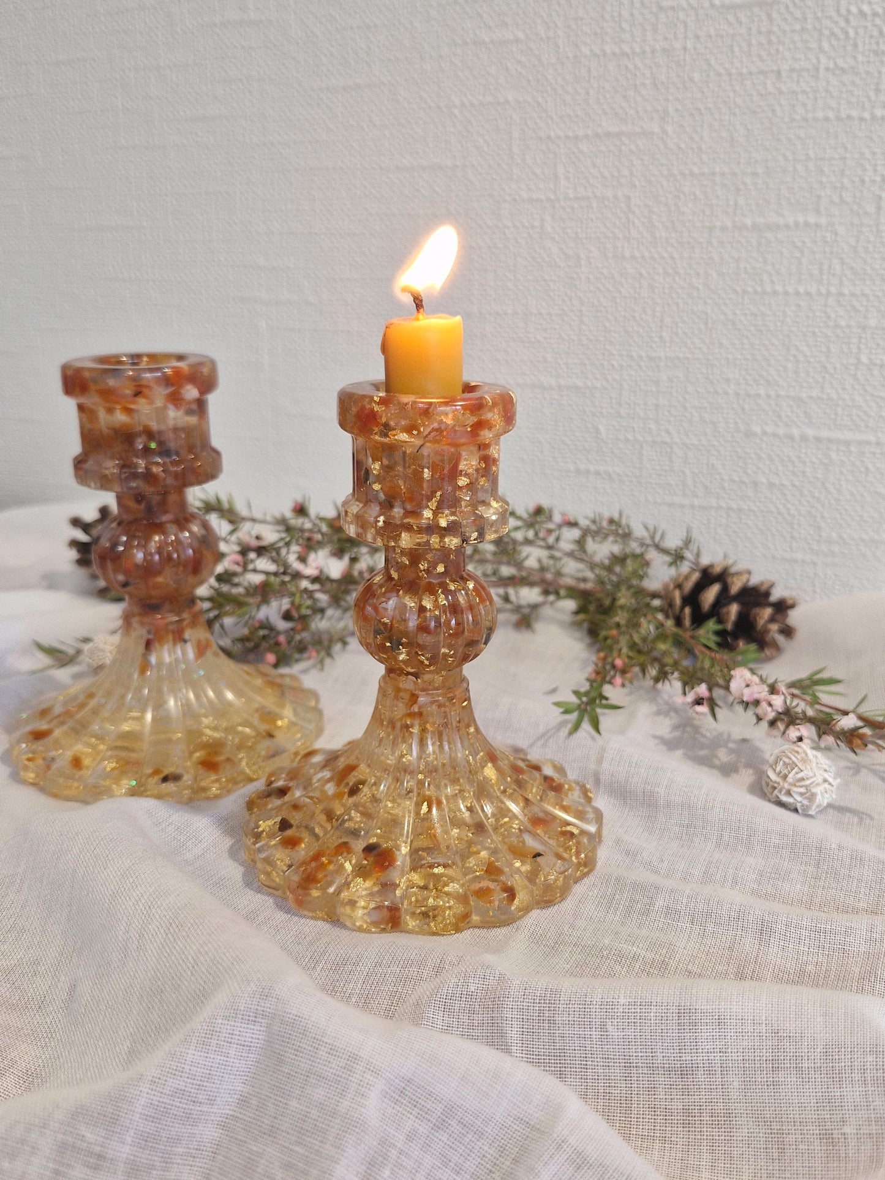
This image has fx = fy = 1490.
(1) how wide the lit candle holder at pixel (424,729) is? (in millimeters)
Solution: Around 75mm.
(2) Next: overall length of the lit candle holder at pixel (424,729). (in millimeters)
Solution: Around 157mm.
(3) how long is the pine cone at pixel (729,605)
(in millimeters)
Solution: Around 45mm.
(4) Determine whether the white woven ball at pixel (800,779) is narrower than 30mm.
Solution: Yes.
